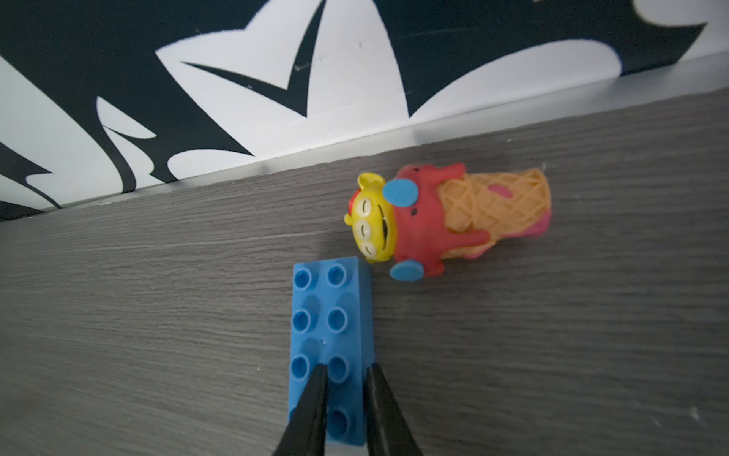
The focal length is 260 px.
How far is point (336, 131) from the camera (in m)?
0.17
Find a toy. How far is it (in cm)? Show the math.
Pixel: (426, 217)
Edge pixels: (353, 232), (550, 199)
Span in pixels = √((550 - 353)² + (232 - 199)²) = 200 px
Real span ≈ 7.2 cm
Depth = focal length · real span / span in pixels = 260 · 7.2 / 200 = 9.4 cm
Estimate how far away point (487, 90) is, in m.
0.14
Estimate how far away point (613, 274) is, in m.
0.09
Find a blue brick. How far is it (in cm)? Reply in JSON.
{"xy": [332, 338], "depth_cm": 9.4}
